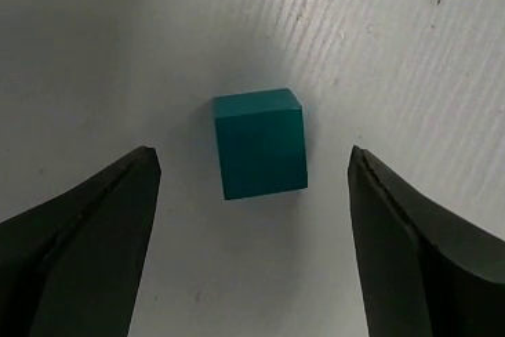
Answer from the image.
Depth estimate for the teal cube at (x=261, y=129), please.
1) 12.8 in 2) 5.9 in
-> 2)
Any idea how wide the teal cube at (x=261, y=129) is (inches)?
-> 0.9 in
